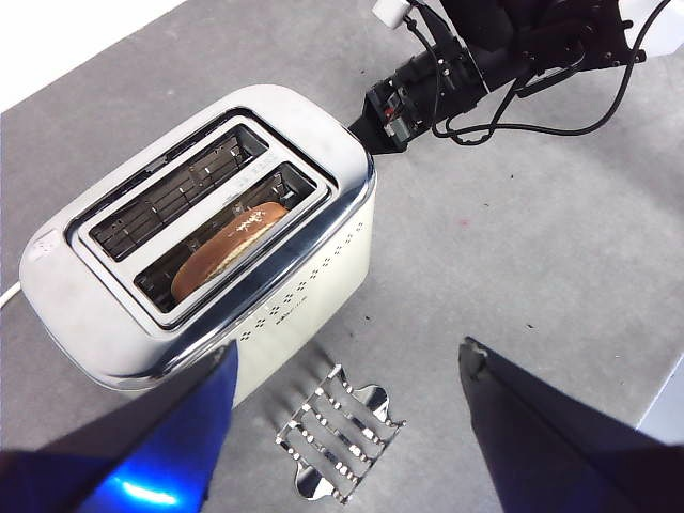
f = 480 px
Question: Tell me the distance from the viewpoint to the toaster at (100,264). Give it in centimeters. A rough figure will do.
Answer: 33cm

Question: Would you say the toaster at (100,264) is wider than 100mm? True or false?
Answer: true

